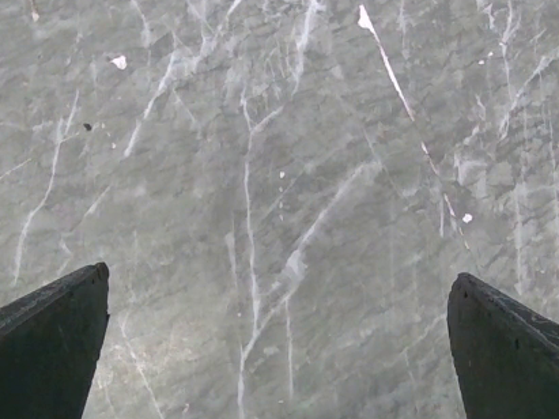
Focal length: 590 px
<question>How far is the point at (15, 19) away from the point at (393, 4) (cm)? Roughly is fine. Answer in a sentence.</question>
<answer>The Euclidean distance from the point at (15, 19) to the point at (393, 4) measures 27 centimeters.</answer>
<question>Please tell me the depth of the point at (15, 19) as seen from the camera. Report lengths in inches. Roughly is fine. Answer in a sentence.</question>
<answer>The z-distance from the camera to the point at (15, 19) is 16 inches.</answer>
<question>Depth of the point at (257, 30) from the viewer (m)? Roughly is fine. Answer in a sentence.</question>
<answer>The distance from the camera to the point at (257, 30) is 0.42 meters.</answer>
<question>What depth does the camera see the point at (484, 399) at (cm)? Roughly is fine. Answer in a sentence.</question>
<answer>The point at (484, 399) appears at a camera distance of 12 centimeters.</answer>
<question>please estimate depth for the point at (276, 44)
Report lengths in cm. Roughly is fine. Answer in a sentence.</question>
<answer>The estimated depth of the point at (276, 44) from the camera is 42 centimeters.</answer>
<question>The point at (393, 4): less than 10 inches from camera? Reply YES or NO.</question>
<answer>NO</answer>
